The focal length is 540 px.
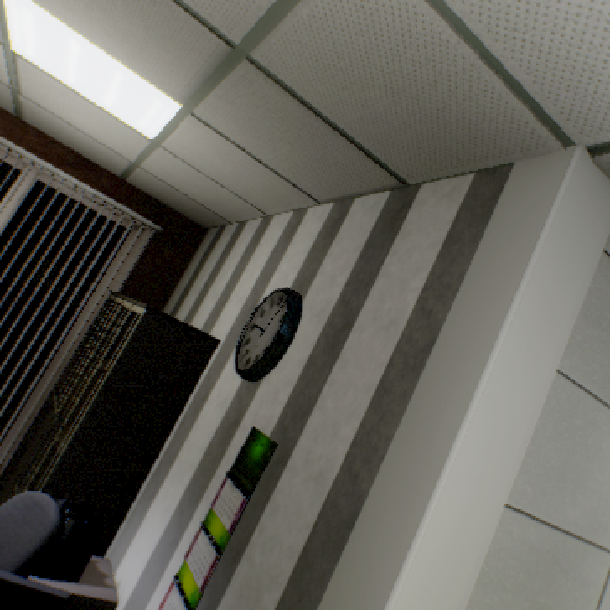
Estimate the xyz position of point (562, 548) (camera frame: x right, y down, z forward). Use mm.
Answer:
(934, 881, 1835)

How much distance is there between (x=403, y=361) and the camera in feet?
6.67

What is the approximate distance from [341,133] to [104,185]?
403 centimetres

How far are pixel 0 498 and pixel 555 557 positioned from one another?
441cm

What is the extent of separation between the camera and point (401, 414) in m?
1.89

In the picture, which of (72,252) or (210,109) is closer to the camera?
(210,109)

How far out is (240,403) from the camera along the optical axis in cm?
314

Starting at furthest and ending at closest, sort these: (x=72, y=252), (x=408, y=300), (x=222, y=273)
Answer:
(x=72, y=252) > (x=222, y=273) > (x=408, y=300)

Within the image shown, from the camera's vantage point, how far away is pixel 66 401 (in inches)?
178

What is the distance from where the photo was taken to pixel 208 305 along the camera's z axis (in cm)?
470

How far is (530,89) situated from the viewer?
1.58 meters

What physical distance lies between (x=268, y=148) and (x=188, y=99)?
49 cm

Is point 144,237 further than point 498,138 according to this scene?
Yes

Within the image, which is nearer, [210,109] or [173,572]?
[173,572]

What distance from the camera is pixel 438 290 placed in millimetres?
2053

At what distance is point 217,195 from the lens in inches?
183

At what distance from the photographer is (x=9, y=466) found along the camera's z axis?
5.30 meters

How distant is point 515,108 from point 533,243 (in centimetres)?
46

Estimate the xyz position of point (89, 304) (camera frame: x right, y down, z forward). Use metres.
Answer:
(-2.19, -0.02, 6.03)

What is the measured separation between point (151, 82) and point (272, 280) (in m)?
1.37

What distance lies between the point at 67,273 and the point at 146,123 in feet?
8.99

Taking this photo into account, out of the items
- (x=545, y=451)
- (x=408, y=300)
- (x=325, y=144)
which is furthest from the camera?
(x=325, y=144)

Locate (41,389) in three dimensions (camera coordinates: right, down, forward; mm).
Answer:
(-2603, 848, 5912)
